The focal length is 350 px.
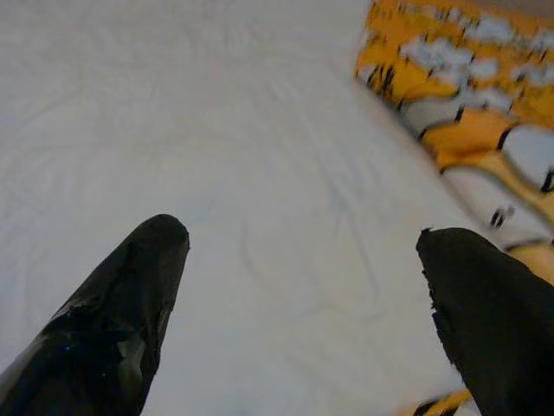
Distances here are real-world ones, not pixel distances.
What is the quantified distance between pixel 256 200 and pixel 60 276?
0.182m

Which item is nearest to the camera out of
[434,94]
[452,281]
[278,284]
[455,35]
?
[452,281]

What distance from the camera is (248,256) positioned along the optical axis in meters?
0.312

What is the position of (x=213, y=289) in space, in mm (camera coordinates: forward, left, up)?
(287, 51, -68)

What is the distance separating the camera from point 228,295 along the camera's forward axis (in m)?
0.284

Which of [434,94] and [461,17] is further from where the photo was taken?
[461,17]

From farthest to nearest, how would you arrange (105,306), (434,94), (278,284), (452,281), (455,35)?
(455,35) > (434,94) > (278,284) > (452,281) > (105,306)

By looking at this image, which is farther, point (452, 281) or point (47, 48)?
point (47, 48)

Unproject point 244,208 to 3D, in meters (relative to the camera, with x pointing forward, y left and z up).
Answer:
(0.351, 0.031, -0.003)

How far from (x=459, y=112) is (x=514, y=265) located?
43.1cm

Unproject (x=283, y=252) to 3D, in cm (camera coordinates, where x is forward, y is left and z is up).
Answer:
(32.0, -0.7, -4.3)

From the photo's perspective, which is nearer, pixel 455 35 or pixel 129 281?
pixel 129 281

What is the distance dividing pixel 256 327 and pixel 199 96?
33.6 centimetres

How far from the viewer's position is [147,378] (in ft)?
0.223

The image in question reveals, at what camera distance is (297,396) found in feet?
0.784

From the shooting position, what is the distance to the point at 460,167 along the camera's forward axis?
42.4 cm

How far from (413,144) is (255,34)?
380 millimetres

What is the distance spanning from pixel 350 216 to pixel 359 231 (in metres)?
0.021

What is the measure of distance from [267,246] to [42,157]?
0.251 m

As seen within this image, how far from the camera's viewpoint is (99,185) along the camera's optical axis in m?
0.346

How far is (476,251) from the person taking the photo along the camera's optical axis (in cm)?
8.1

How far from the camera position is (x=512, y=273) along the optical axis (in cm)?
7.2

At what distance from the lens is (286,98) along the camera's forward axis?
0.513m
